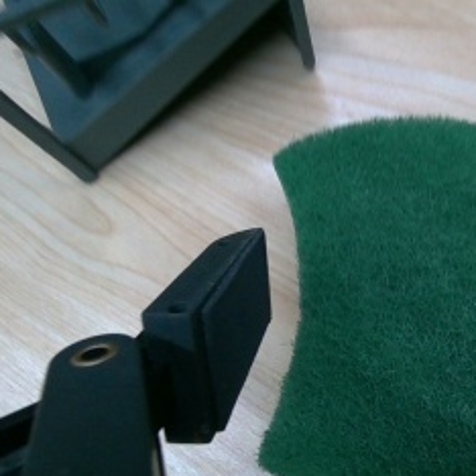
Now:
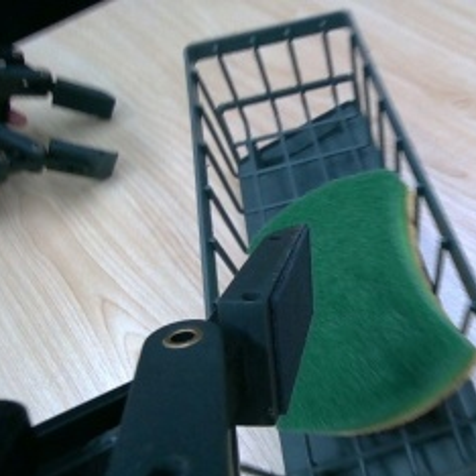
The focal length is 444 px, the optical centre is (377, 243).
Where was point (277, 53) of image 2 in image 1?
out of view
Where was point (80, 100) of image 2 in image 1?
out of view
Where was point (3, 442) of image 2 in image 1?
on the gripper
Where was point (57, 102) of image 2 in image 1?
out of view
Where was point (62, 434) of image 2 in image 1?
on the gripper
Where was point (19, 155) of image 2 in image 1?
out of view
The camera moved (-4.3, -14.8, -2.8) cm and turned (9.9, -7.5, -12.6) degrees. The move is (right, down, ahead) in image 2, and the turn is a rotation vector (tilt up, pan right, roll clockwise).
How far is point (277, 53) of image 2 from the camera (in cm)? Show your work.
Match in image 1: out of view, so can't triangulate
Depth by eye ≈ 39.4 cm
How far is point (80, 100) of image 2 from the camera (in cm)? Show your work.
Match in image 1: out of view, so can't triangulate
Depth by eye ≈ 33.9 cm
